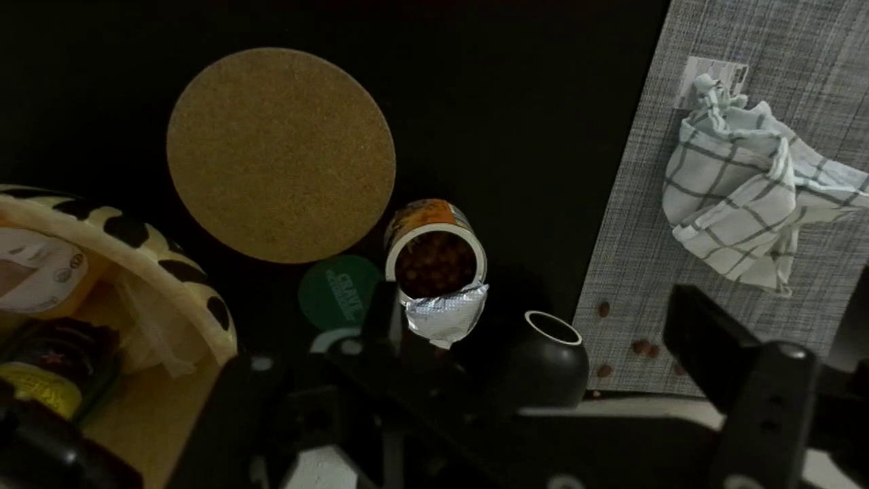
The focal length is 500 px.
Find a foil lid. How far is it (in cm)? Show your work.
Pixel: (442, 316)
Opposite edges: (409, 328), (482, 309)
Apparent size = √((482 - 409)² + (328 - 309)²) = 75 px
Physical size ≈ 6.3 cm
Depth = focal length · physical size / apparent size = 500 · 6.3 / 75 = 42.0 cm
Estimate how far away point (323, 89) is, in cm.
39.1
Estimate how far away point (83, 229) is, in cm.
27.9
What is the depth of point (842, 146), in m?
0.482
